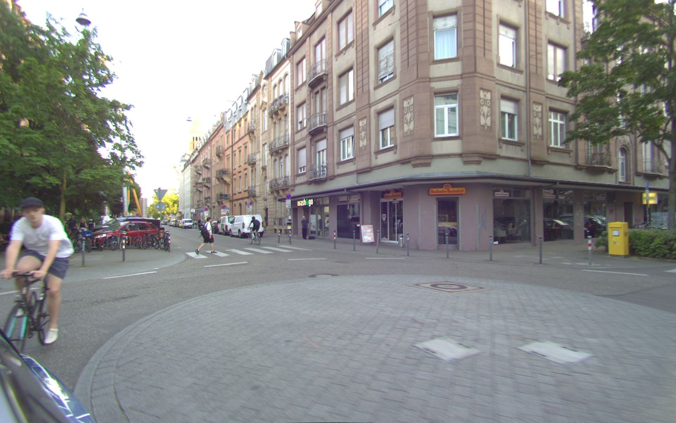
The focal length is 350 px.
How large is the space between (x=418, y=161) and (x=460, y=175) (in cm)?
198

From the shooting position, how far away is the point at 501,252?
1491 cm

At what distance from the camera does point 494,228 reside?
52.4ft

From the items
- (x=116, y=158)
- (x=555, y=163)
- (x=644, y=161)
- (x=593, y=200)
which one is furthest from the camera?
(x=644, y=161)

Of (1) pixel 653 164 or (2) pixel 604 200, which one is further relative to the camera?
(1) pixel 653 164

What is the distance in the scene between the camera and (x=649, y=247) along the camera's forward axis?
13.0 meters

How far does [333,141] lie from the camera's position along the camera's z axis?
2357 cm

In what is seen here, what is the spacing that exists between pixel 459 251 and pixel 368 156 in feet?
24.2

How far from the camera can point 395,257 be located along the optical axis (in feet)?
46.9

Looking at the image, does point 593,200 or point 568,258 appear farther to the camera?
point 593,200

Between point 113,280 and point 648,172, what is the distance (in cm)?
3163

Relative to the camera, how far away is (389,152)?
18.4m

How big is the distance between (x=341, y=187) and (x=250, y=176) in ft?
69.5

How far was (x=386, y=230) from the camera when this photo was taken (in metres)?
20.0

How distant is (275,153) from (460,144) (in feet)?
67.4

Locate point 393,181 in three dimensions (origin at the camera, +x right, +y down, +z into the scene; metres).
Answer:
(2.76, -1.27, 16.01)

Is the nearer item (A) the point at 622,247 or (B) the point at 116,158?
(A) the point at 622,247

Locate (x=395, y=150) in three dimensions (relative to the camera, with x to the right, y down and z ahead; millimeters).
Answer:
(3197, -2969, 17930)

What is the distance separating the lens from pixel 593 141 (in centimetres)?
1767

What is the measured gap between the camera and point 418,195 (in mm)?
16209

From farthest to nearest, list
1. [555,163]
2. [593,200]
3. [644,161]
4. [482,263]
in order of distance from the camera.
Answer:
[644,161]
[593,200]
[555,163]
[482,263]

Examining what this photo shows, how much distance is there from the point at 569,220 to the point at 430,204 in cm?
931

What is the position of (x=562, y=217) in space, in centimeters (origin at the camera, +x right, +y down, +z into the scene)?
(1286, 39, 1964)
